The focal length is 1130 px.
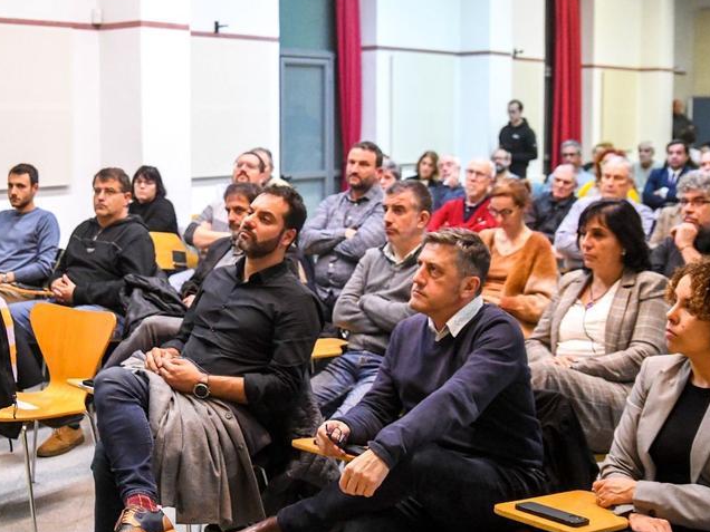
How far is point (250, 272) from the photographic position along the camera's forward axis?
3.66 m

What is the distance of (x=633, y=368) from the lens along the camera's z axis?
3.80 meters

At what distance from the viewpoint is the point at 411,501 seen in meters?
2.97

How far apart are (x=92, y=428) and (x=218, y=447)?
7.14ft

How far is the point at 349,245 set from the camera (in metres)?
5.69

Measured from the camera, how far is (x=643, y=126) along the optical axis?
1722 cm

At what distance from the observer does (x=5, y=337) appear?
7.98 feet

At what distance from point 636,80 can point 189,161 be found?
32.0ft

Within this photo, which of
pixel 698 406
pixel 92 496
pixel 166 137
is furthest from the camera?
pixel 166 137

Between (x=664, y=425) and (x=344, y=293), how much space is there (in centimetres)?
193

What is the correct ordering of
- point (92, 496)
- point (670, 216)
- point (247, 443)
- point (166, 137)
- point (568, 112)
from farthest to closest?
point (568, 112)
point (166, 137)
point (670, 216)
point (92, 496)
point (247, 443)

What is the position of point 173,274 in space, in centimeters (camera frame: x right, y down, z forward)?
(-105, 5, 645)

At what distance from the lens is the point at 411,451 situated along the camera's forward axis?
2.94 meters

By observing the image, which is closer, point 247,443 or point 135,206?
point 247,443

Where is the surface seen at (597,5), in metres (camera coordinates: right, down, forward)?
(3.29, -3.55, 15.52)

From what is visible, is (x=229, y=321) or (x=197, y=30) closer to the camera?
(x=229, y=321)

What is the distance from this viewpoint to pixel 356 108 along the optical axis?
11.5 meters

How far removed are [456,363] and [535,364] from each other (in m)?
0.87

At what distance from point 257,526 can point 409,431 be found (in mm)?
623

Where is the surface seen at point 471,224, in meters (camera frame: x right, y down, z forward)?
(0.63, -0.22, 6.15)

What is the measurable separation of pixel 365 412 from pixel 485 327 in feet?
1.36

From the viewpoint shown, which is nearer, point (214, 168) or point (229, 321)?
point (229, 321)

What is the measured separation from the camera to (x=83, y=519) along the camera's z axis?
4.20m
